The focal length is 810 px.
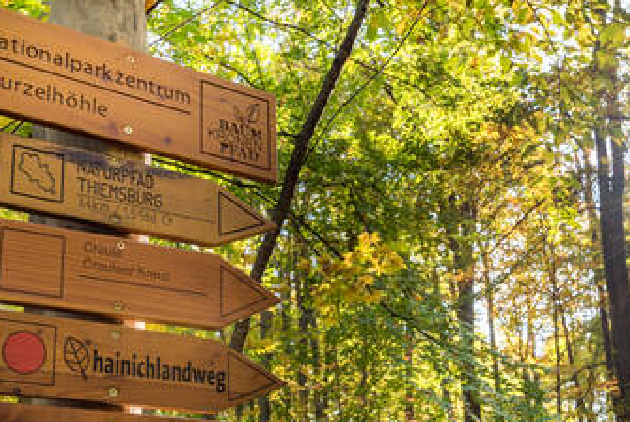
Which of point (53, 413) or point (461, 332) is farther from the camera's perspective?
point (461, 332)

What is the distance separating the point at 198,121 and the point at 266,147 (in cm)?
28

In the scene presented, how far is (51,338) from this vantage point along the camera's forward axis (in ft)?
7.17

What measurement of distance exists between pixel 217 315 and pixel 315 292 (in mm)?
2246

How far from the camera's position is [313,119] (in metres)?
3.53

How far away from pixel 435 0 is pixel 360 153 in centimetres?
391

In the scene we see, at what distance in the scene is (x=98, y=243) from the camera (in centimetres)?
235

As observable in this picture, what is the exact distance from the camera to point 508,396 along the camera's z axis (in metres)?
7.62

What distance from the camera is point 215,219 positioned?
8.64 ft

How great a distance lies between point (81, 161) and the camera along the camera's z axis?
2.40 m

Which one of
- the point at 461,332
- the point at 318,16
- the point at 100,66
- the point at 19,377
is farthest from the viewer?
the point at 461,332

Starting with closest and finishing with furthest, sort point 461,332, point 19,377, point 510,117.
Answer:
point 19,377 → point 461,332 → point 510,117

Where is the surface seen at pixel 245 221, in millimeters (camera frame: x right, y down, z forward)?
(-235, 40, 2717)

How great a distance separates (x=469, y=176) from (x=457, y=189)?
1.37 feet

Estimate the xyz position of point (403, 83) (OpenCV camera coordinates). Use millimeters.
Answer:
(714, -1012, 6687)

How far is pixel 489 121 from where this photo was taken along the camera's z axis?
1100 centimetres

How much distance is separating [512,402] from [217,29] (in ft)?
14.3

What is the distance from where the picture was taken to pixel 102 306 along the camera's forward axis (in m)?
2.31

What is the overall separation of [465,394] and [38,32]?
9.97 m

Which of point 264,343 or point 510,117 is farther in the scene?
point 510,117

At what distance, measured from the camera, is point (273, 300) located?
2592mm

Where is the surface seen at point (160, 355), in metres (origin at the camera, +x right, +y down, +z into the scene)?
(-0.46, 0.43, 2.35)

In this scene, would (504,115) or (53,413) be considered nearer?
(53,413)
